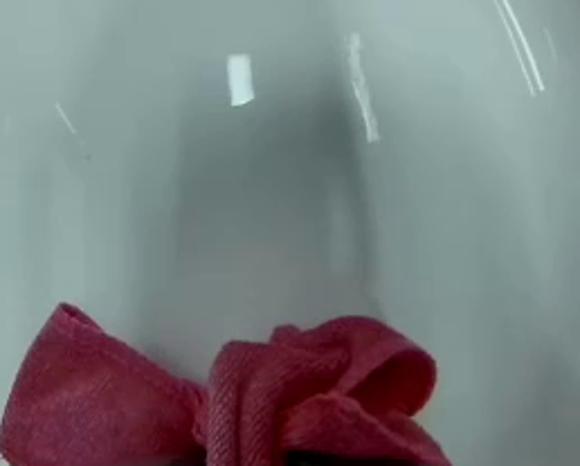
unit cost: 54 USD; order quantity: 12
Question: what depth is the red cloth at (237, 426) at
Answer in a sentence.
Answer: From the lens, the red cloth at (237, 426) is about 82 mm away.

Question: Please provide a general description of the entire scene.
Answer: A folded and twisted piece of red fabric appears along the lower edge of the picture. Behind it is a smooth, glossy, pale grey-green surface that shows several bright reflections and a darker, blurred area near the middle.

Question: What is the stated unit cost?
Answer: 54 USD

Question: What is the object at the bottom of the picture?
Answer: It is a piece of red fabric that is bunched and folded.

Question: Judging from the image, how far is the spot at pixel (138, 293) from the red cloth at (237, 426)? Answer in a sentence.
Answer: The 3D distance between the spot at pixel (138, 293) and the red cloth at (237, 426) comes to 62 mm.

